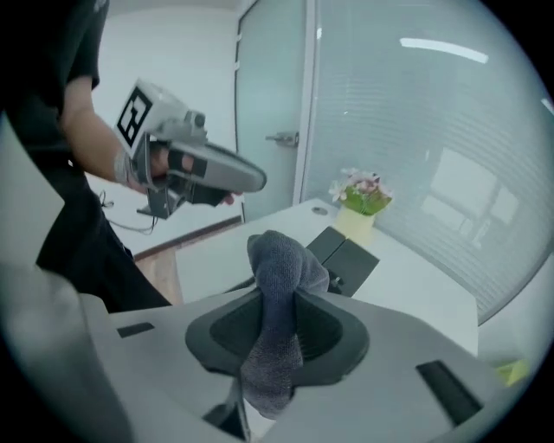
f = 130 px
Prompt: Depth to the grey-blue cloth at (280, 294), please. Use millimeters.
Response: 93 millimeters

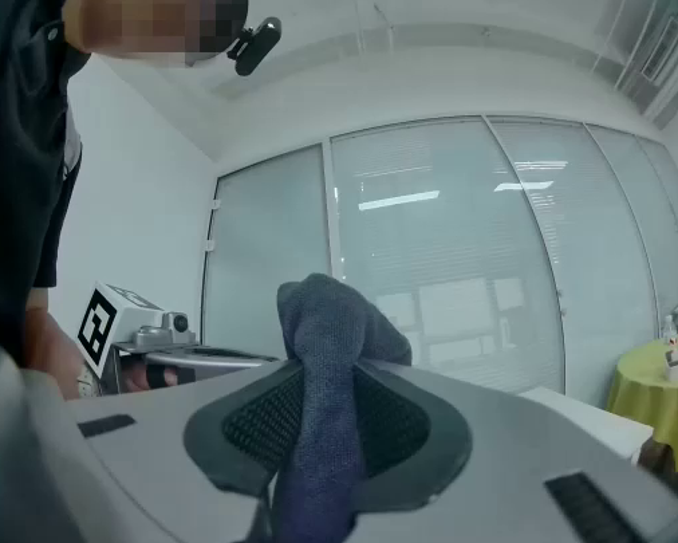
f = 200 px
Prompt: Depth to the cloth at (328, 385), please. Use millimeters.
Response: 99 millimeters

